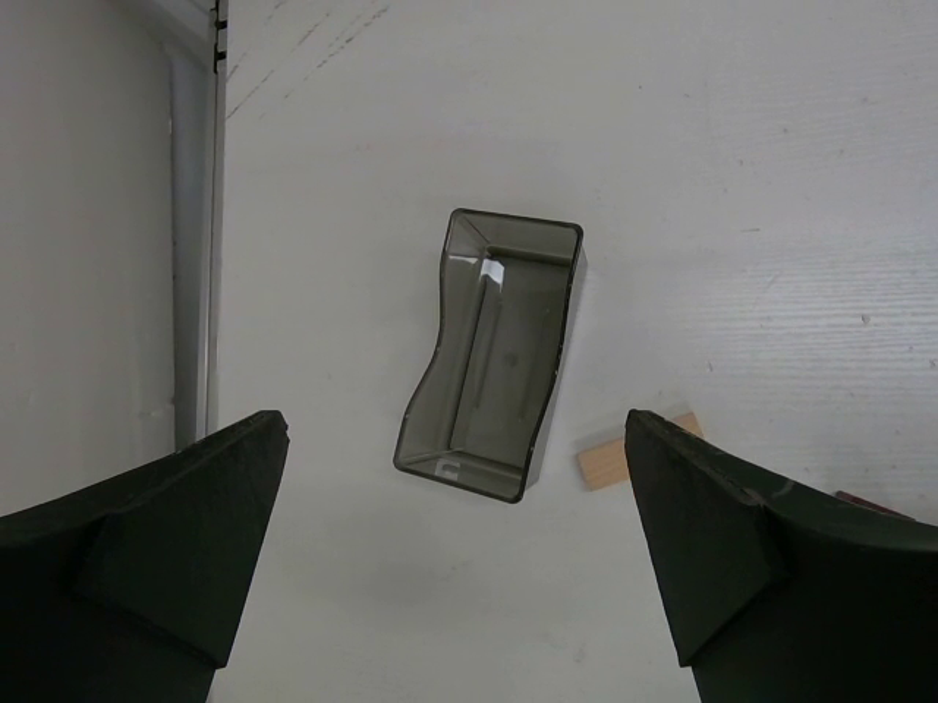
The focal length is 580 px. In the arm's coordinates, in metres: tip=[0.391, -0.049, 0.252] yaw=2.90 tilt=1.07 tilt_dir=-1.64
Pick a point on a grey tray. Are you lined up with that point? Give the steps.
Grey tray: at (512, 223)
Going straight down, the gripper lands at: (571, 436)
Gap right in the picture ≈ -0.022 m
Gap up in the picture ≈ 0.123 m
Picture right, in the arm's axes = (cos(yaw), sin(yaw)) = (cos(2.90), sin(2.90)) = (-0.971, 0.239)
Picture up, in the arm's axes = (-sin(yaw), cos(yaw)) = (-0.239, -0.971)
Move = gap right × picture right + gap up × picture up = -0.022 × (-0.971, 0.239) + 0.123 × (-0.239, -0.971) = (-0.008, -0.125) m
Target = tip + move = (0.391, -0.049) + (-0.008, -0.125) = (0.383, -0.174) m
Length of the move = √((-0.008)² + (-0.125)²) = 0.125 m
Lined up (within 0.02 m)? 0.125 ≥ 0.02, so no
